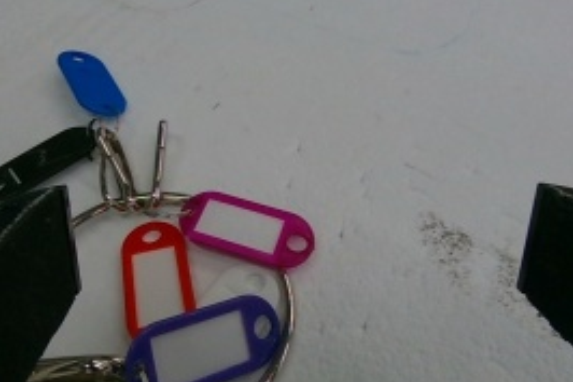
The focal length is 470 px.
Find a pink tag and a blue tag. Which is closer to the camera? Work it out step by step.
Pink tag: pixel (233, 225), depth ≈ 16.7 cm
Blue tag: pixel (98, 91), depth ≈ 20.3 cm
Comparison: 16.7 < 20.3
Answer: pink tag
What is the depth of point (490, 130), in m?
0.197
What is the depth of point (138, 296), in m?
0.152
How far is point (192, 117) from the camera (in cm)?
20.3
